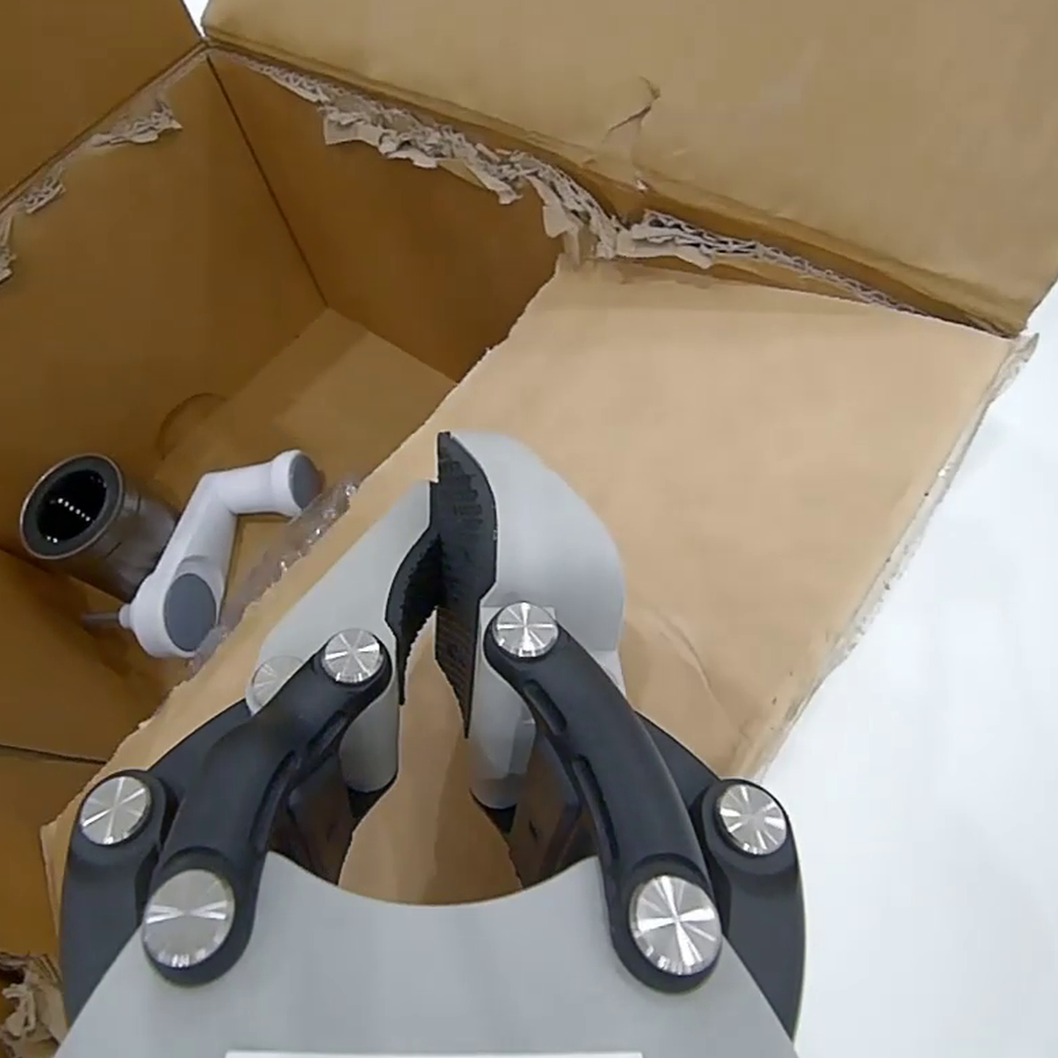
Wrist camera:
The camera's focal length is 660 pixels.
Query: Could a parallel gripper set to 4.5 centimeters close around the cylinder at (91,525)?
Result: no
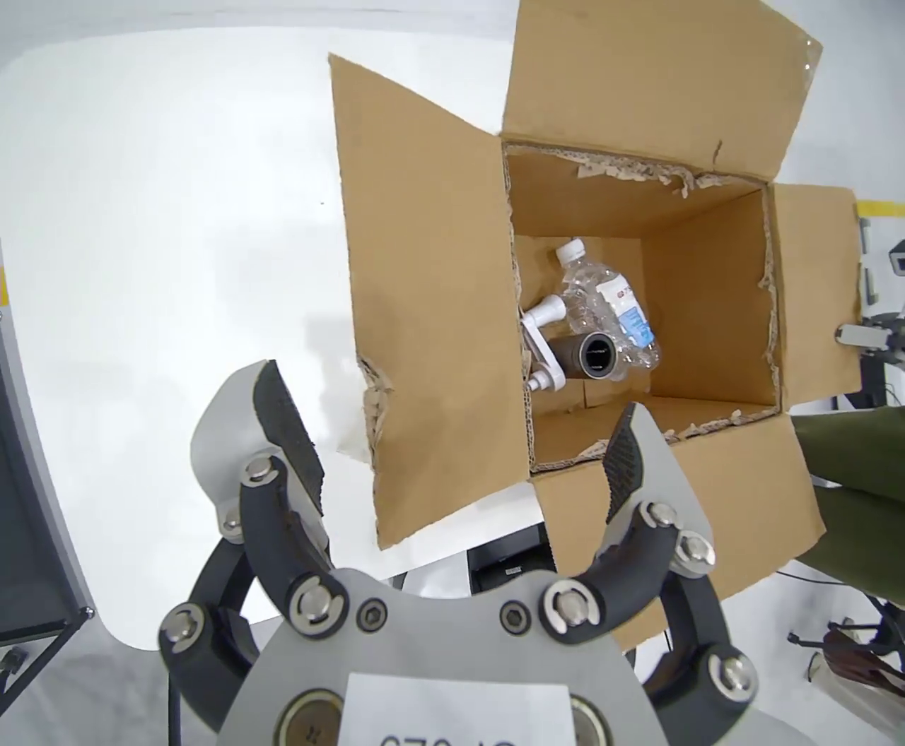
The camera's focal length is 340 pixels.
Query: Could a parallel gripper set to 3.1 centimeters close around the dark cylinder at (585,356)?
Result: no
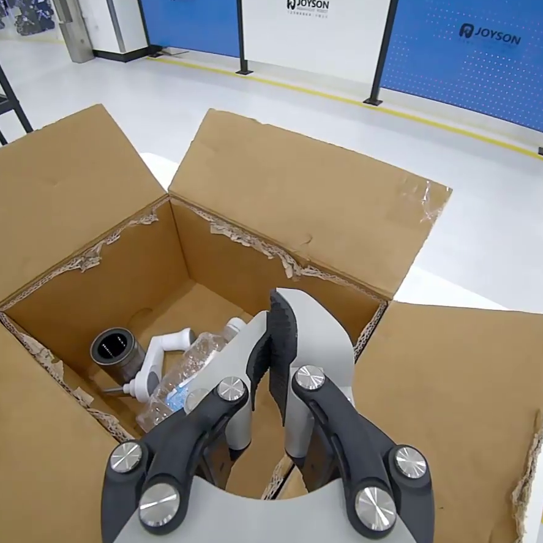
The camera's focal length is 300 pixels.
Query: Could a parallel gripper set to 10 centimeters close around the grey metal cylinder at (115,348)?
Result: yes
